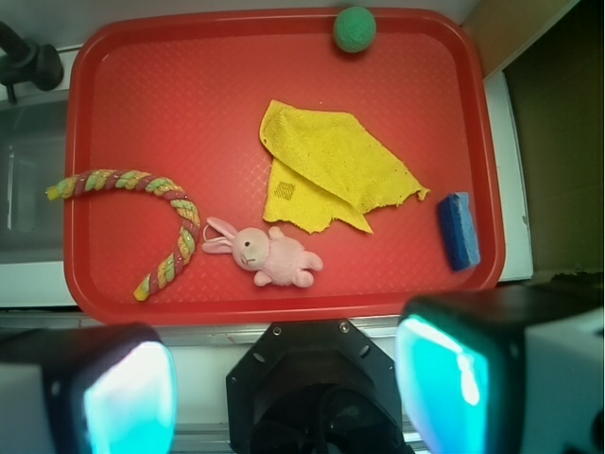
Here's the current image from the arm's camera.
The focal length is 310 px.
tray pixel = (x=170, y=94)
